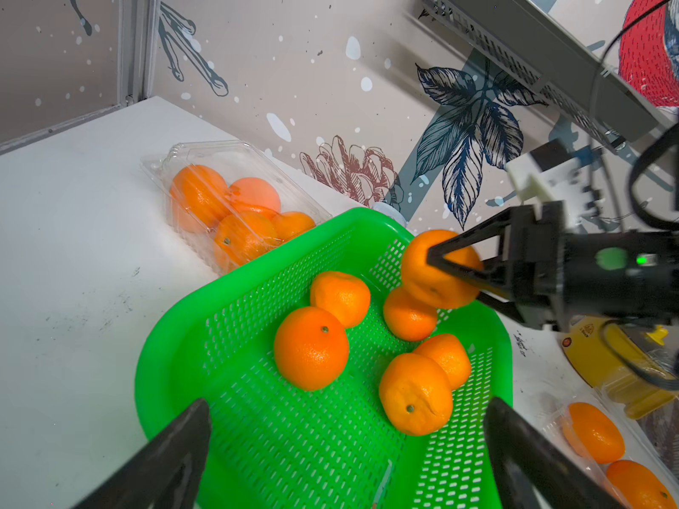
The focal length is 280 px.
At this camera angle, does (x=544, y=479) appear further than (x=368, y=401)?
No

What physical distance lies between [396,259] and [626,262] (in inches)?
11.04

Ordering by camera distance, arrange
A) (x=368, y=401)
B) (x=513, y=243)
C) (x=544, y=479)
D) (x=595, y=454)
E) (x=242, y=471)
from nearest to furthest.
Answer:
(x=544, y=479) < (x=513, y=243) < (x=242, y=471) < (x=368, y=401) < (x=595, y=454)

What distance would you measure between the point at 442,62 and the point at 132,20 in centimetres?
55.1

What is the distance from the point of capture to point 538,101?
562mm

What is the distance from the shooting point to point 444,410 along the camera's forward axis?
279 mm

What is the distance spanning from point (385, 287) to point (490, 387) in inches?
7.62

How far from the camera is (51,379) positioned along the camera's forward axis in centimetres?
21.8

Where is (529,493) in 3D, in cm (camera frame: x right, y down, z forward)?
(5.3, 6.2, 7.9)

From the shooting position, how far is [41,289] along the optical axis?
0.25m

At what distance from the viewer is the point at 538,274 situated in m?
0.19

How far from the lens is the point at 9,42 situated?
344 mm

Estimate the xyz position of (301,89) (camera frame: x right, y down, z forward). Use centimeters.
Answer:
(-7.5, -30.9, 56.8)

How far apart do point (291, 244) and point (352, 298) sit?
0.10 meters

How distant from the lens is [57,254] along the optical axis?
278 millimetres

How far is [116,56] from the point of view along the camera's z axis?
508 millimetres

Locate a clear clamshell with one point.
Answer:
(186, 152)

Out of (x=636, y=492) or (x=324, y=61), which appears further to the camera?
(x=324, y=61)
